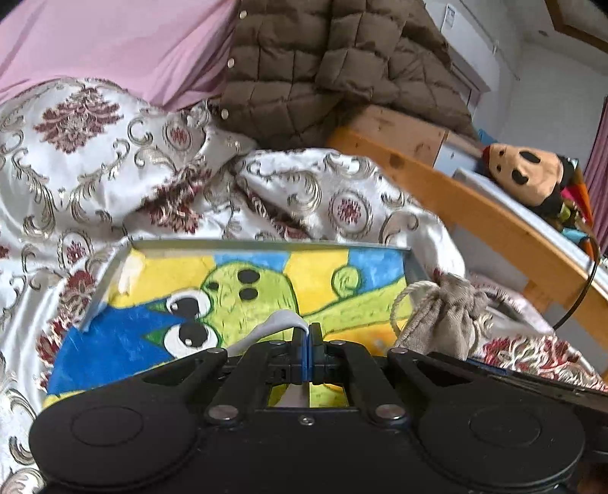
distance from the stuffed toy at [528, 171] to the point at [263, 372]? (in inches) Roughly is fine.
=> approx. 22 in
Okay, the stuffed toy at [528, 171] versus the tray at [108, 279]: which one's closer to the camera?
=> the tray
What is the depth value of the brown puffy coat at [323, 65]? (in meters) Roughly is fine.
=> approx. 0.47 m
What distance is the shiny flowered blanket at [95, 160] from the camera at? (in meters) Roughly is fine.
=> approx. 0.32 m
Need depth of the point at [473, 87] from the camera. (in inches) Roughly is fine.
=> approx. 56 in
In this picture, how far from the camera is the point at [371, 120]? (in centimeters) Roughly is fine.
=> approx. 51 cm
